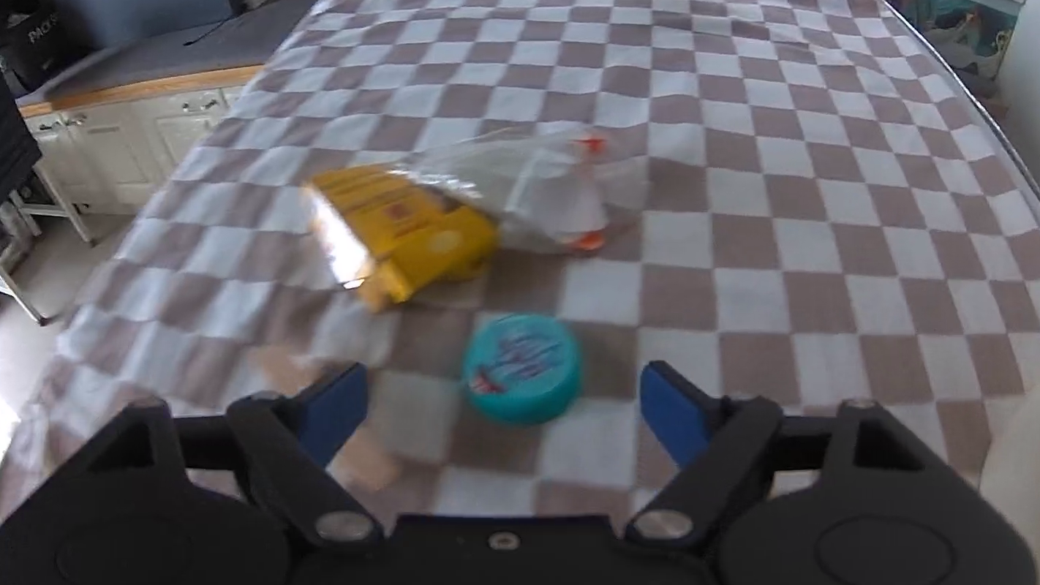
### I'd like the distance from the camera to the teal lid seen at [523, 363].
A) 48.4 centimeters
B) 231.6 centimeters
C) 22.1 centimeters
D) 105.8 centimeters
C

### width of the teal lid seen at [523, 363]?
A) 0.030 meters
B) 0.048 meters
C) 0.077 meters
B

